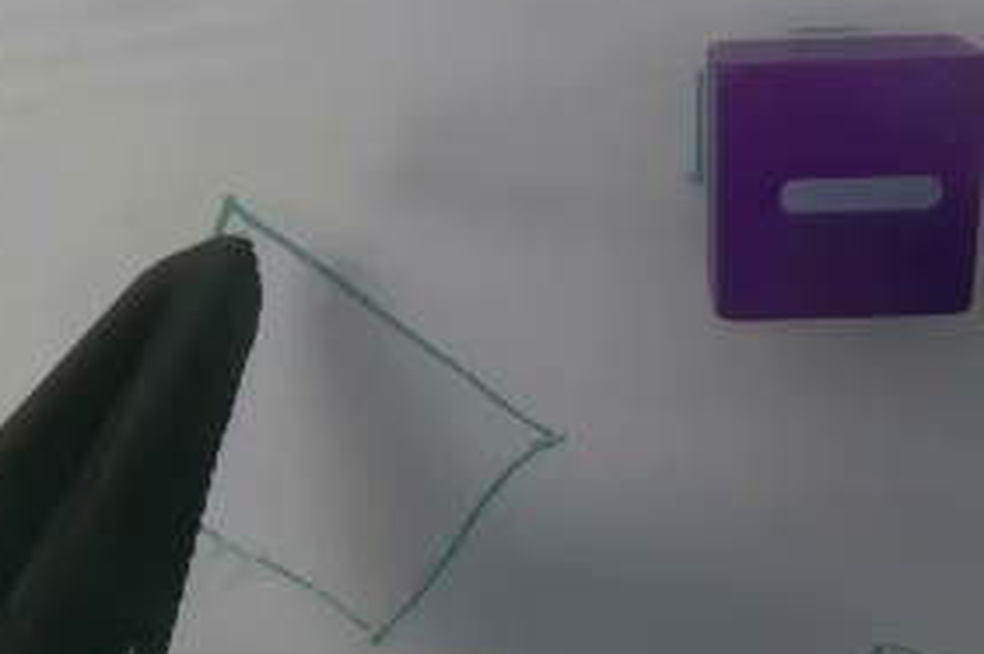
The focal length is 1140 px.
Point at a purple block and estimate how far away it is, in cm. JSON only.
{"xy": [845, 113], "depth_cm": 12.2}
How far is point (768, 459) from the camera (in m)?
0.16
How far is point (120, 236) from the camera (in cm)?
14.5
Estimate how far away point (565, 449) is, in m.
0.16
